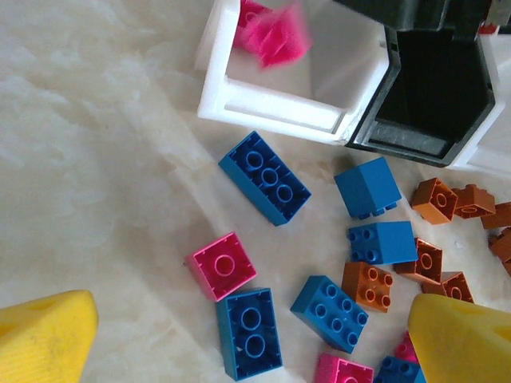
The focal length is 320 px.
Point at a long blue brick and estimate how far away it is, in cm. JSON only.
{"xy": [245, 314], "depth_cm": 19.8}
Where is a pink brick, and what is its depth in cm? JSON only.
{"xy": [220, 267], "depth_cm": 19.5}
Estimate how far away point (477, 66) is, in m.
0.272
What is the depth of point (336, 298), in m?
0.224
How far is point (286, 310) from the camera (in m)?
0.227
